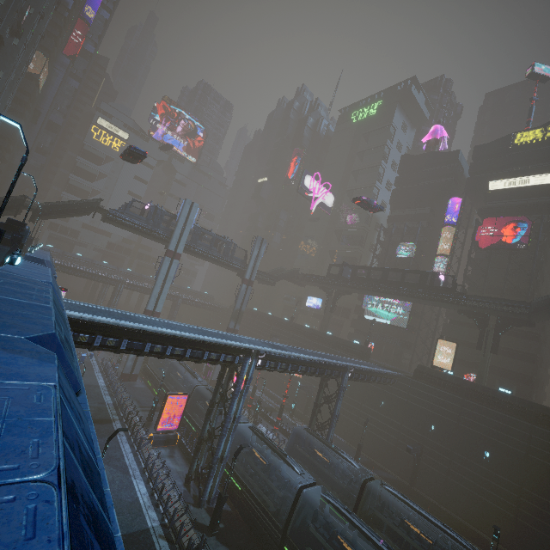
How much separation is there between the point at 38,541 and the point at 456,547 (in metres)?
37.2

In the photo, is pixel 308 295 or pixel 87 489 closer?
pixel 87 489

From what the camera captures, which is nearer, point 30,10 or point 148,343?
point 148,343

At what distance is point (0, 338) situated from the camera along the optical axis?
115 inches

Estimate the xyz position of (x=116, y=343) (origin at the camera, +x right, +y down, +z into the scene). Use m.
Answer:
(-8.97, 3.86, 15.55)

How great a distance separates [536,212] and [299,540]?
52.4 m

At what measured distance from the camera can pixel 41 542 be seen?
1081 mm

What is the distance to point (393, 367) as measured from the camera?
45.7 m

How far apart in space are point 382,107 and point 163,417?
292ft

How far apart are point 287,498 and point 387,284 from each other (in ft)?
111

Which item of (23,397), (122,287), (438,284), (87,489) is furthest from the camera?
(122,287)

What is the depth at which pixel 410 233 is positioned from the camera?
5609 centimetres

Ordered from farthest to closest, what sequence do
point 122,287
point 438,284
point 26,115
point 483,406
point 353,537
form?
1. point 26,115
2. point 122,287
3. point 438,284
4. point 483,406
5. point 353,537

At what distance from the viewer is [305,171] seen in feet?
234

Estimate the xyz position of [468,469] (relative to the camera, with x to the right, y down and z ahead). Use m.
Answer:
(21.31, 21.40, 30.23)

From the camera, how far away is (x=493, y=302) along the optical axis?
1312 inches

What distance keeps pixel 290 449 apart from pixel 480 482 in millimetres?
20916

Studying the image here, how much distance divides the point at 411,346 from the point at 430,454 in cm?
2150

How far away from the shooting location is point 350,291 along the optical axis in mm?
52656

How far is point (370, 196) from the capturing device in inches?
2815

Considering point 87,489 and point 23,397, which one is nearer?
point 87,489

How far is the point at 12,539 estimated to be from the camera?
1062 mm

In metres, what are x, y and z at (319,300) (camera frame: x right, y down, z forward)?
(11.62, 6.65, 72.19)
